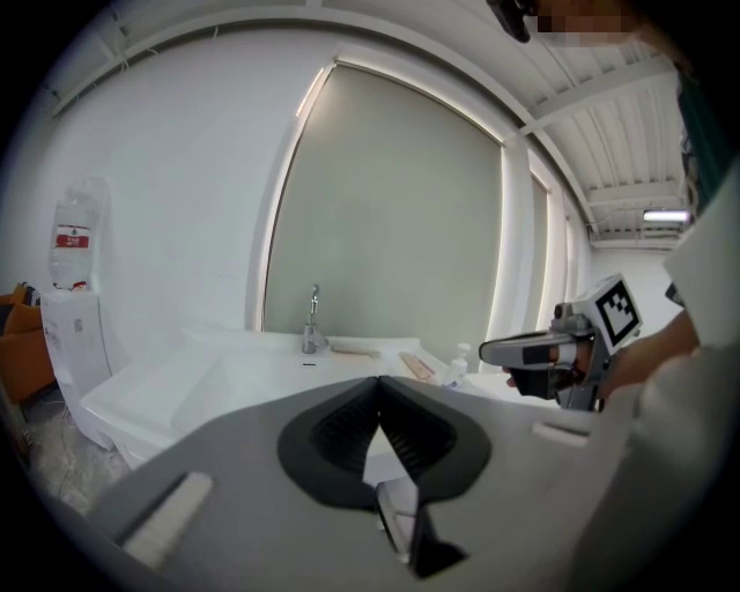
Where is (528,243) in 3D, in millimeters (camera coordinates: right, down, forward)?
(1267, -424, 1109)

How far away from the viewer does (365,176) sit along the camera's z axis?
2.639 ft

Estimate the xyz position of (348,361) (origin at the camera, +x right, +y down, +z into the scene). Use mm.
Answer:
(-90, 243, 614)

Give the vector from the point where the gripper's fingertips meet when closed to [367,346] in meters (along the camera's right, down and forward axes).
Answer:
(-0.033, 0.160, 0.602)

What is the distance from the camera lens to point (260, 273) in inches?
26.78

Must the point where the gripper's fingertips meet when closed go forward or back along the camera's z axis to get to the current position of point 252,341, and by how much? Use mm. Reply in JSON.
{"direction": "forward", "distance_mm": 438}

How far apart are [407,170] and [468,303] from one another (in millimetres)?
945

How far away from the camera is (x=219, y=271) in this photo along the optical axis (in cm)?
51.5

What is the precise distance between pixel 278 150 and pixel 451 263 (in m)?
1.076

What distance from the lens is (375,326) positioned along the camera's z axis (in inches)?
35.76

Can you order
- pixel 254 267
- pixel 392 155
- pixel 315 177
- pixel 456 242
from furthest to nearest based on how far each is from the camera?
pixel 456 242 → pixel 392 155 → pixel 315 177 → pixel 254 267

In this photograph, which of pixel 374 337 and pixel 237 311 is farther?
pixel 374 337

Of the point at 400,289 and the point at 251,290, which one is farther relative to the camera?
the point at 400,289

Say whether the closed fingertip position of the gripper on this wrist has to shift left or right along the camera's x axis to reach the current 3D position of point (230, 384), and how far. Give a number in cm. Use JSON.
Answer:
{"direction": "left", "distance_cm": 45.2}

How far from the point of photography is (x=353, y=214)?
2.656 ft

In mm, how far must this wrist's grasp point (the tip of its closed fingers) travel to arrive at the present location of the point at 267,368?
558

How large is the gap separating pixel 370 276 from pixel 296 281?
1.174ft

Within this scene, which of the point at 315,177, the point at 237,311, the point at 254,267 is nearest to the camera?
the point at 237,311

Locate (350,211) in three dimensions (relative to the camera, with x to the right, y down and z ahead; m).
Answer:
(-0.109, -0.415, 0.804)

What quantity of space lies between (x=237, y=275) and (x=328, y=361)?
457 mm

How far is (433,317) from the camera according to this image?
3.378 ft

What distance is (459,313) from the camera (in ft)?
3.635

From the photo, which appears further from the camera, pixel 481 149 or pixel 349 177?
pixel 481 149

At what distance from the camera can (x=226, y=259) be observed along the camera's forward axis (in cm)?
52.0

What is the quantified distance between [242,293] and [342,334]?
49.3cm

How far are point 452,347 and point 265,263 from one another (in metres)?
1.226

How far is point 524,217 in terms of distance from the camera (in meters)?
1.058
